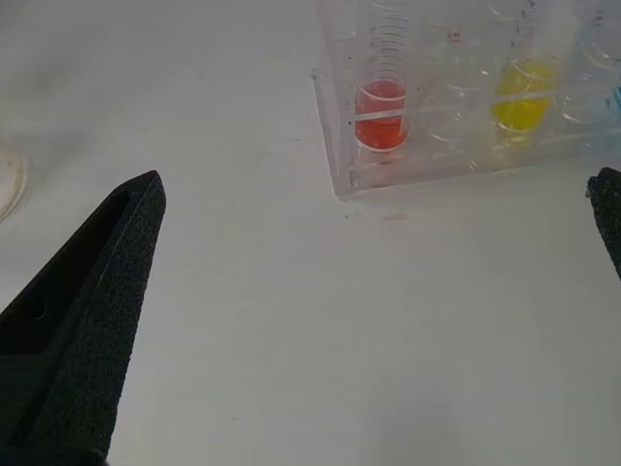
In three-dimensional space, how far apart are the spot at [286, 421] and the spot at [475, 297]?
It comes to 11.3 centimeters.
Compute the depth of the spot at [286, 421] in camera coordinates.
25.9 centimeters.
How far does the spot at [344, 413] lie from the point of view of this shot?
I'd say 25.9 centimeters.
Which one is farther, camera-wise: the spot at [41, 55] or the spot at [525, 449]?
The spot at [41, 55] is further away.
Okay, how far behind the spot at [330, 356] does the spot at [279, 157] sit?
I'd say 4.4 centimeters.
